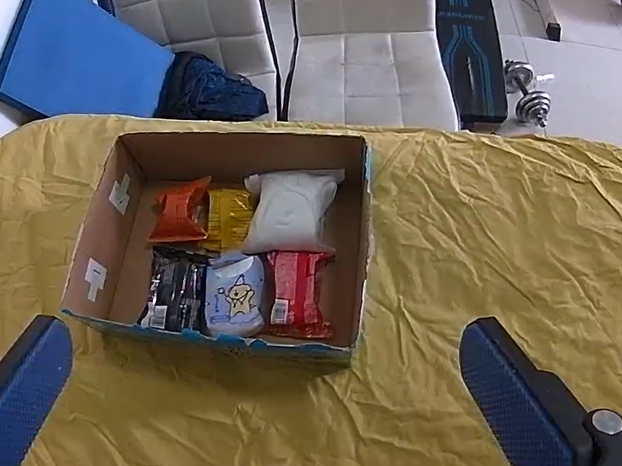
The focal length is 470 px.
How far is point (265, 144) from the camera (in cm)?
56.5
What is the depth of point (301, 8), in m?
1.176
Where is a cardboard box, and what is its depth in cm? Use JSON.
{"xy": [109, 265], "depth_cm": 57.9}
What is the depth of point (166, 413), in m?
0.500
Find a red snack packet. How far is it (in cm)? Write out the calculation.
Pixel: (181, 203)
Edge pixels: (176, 242), (180, 184)
Span in the image = √((180 - 176)² + (242 - 184)²) = 58 px
Physical span ≈ 7.5 cm
Distance = focal length × physical span / span in the image = 470 × 7.5 / 58 = 60.8 cm
